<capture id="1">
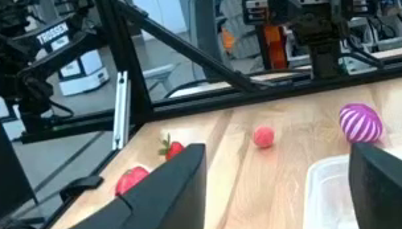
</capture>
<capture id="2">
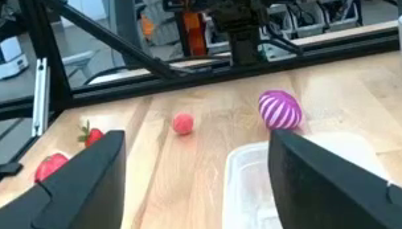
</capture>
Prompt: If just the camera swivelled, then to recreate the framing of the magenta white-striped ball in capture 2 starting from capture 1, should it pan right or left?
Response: right

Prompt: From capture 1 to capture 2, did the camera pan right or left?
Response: right

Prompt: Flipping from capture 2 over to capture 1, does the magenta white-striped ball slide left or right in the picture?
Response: right

